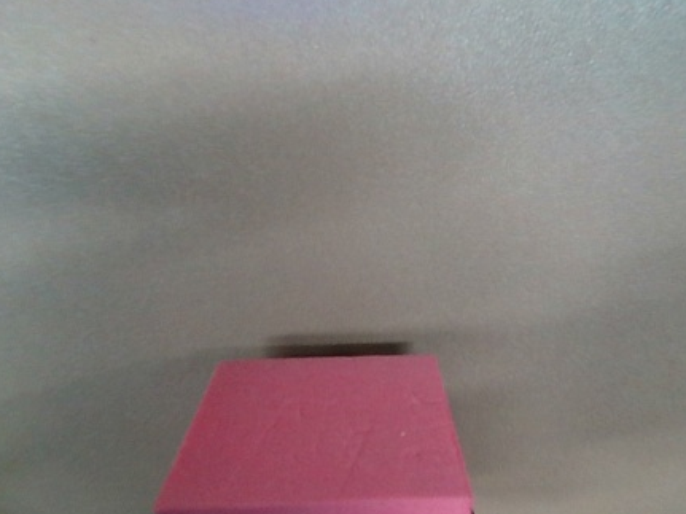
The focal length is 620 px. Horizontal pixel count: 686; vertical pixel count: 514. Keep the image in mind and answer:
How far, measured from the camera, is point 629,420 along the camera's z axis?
186 mm

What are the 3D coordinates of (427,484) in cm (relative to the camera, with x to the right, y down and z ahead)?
(1.6, 4.3, 11.3)

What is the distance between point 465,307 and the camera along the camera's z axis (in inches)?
6.96

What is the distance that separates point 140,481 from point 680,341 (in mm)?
174

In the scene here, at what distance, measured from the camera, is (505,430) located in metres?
0.188

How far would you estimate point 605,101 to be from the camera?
159mm

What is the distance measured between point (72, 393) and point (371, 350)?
9.2 cm

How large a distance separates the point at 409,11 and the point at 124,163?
0.275 feet

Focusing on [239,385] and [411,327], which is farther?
[411,327]

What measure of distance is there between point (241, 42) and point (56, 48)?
4.7 cm

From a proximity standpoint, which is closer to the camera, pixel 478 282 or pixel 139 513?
pixel 478 282

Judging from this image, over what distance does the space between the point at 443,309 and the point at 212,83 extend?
0.288 ft

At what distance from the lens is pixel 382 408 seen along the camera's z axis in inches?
5.47

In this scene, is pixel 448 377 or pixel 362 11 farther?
pixel 448 377

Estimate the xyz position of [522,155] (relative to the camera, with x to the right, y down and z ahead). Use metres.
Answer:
(0.048, -0.027, 0.164)

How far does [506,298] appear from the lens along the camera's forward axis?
176 millimetres

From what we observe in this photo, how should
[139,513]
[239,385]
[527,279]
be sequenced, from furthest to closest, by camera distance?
[139,513]
[527,279]
[239,385]

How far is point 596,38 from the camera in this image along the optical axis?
0.507 ft

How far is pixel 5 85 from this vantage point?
0.532 ft

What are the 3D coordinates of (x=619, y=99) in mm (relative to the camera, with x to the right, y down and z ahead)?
(72, -41, 159)

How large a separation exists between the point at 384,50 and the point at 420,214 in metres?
0.043

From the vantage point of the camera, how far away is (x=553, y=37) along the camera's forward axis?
0.155m

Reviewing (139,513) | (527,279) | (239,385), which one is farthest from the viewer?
(139,513)
